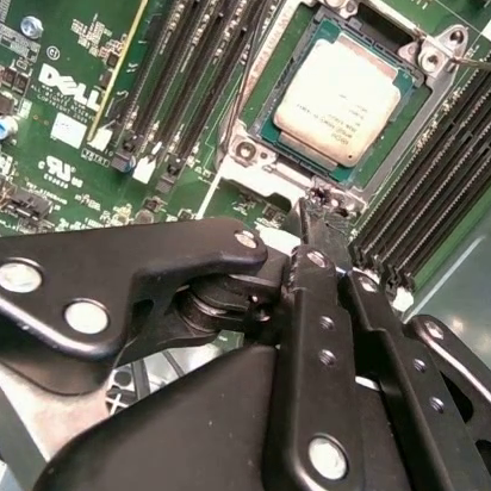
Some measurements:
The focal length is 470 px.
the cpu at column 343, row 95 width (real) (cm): 4
